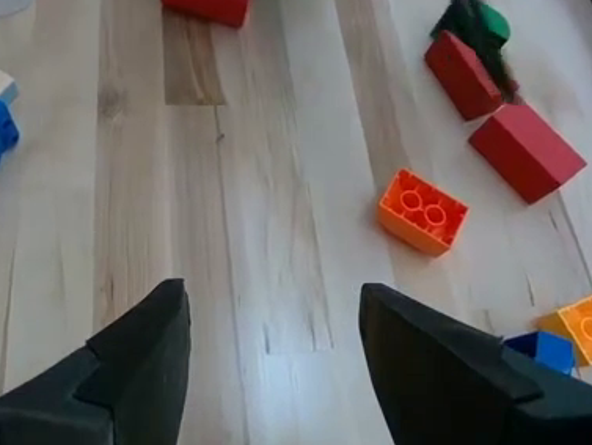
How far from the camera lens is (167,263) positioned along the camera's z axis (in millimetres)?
287

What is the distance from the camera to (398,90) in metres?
0.38

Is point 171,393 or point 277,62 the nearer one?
point 171,393

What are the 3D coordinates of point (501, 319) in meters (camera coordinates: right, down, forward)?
(0.121, 0.058, 0.323)

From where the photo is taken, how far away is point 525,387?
66 mm

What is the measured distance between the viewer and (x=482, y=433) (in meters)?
0.07

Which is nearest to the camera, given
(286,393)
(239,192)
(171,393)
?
(171,393)

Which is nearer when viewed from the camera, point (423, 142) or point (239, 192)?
point (239, 192)

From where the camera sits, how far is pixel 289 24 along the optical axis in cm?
37.9

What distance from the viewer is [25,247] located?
271 mm

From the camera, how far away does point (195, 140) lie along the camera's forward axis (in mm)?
322

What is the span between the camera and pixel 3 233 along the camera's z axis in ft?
0.89

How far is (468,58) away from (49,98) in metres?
0.28

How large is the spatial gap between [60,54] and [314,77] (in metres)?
0.17

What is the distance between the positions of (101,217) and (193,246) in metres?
0.06

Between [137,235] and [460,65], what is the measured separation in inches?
9.71

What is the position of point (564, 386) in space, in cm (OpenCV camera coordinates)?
(3.2, 2.0, 6.7)

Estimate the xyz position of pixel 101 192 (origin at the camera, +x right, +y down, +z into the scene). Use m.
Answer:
(-0.116, -0.018, 0.294)

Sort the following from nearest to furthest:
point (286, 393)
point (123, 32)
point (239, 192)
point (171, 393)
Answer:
point (171, 393) → point (286, 393) → point (239, 192) → point (123, 32)

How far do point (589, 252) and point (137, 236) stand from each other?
0.950 ft

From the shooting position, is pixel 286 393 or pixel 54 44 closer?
pixel 286 393

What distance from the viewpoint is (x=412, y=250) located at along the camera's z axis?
0.33 metres

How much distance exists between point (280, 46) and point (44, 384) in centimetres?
34.1
